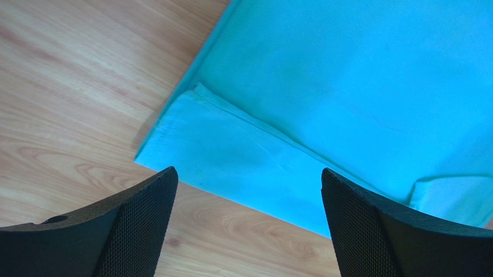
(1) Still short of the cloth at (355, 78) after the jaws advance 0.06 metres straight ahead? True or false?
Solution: true
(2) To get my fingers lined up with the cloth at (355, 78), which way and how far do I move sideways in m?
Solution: 0.111 metres to the right
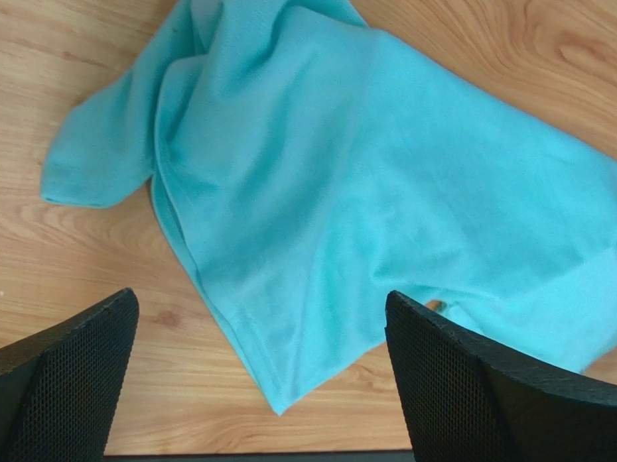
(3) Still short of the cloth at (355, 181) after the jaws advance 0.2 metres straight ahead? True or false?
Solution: false
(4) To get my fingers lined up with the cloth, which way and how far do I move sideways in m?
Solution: 0.055 metres to the right
